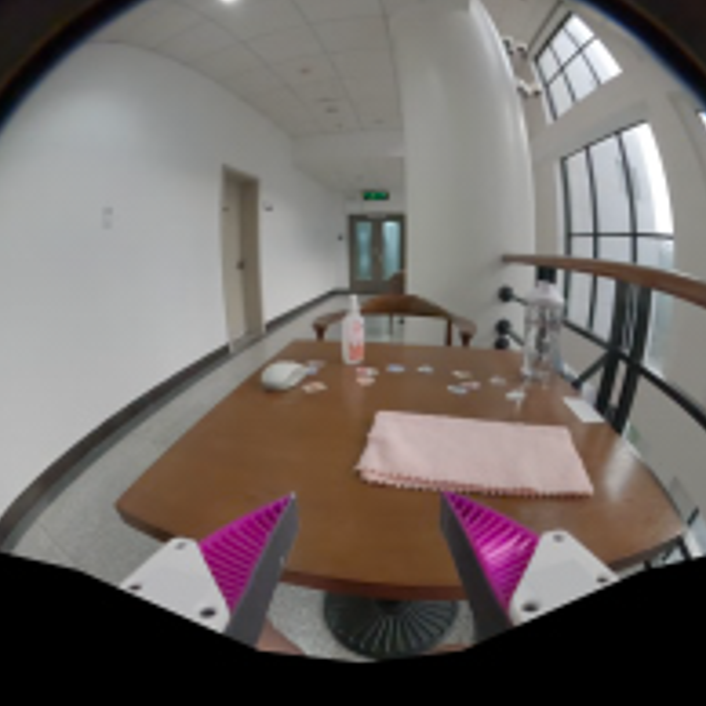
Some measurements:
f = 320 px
<question>From where this photo was taken, how far away is the folded towel at <471, 453>, in centimetres? Return JSON.</question>
<answer>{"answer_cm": 37}</answer>
<question>Give the depth of the worktop at <245, 442> relative to the camera. [centimetres] Return JSON.</question>
<answer>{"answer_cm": 41}</answer>
<question>What's the range from the camera to the spot at pixel <529, 489>, in centimetres? Return JSON.</question>
<answer>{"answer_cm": 29}</answer>
<question>Out of the spot at pixel <285, 624> and the spot at pixel <201, 383>, which is closer in? Return JSON.</question>
<answer>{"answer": "spot at pixel <285, 624>"}</answer>
<question>Which has the lower depth value, the spot at pixel <292, 125> or the spot at pixel <336, 154>? Return JSON.</question>
<answer>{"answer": "spot at pixel <292, 125>"}</answer>
